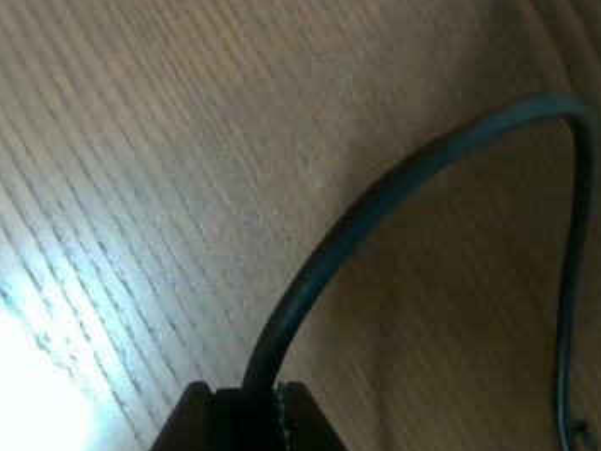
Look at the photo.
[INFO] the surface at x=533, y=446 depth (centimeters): 19.3
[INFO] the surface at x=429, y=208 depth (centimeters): 18.5
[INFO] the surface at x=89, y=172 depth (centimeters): 17.4
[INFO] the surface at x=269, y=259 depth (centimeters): 18.1
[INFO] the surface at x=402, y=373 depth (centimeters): 18.8
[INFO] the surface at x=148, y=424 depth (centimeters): 18.1
